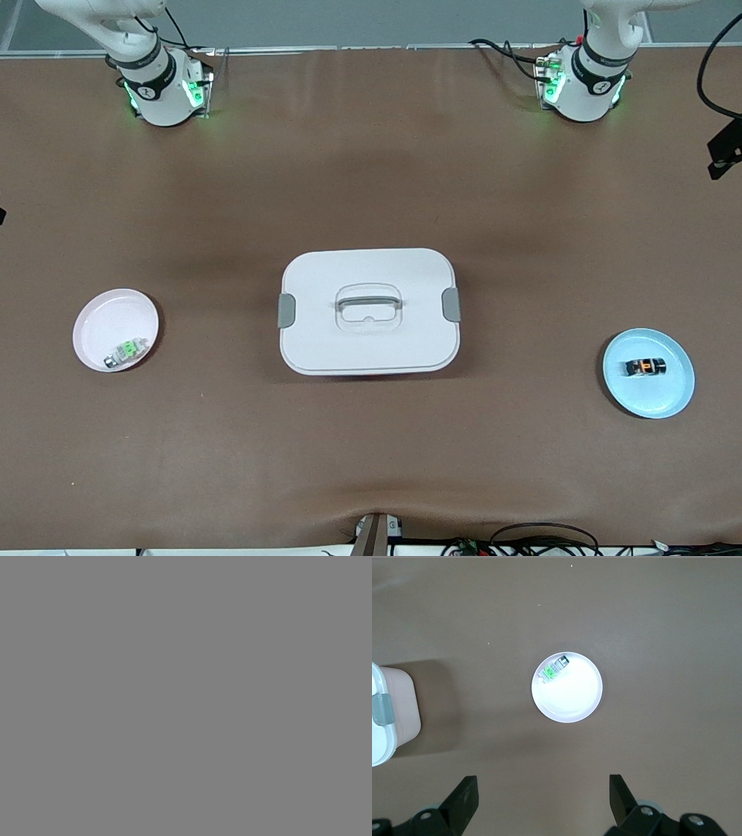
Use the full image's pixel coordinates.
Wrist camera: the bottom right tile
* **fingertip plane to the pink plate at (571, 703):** 0.442 m
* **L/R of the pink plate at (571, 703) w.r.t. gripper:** right
